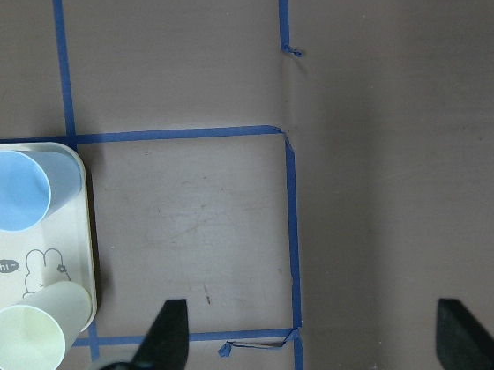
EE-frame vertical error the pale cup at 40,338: down: 16.6 cm
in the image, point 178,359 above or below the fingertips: below
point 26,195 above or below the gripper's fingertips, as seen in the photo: above
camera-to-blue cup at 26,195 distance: 44.3 cm
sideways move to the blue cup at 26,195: left: 29.3 cm
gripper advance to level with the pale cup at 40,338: 26.6 cm
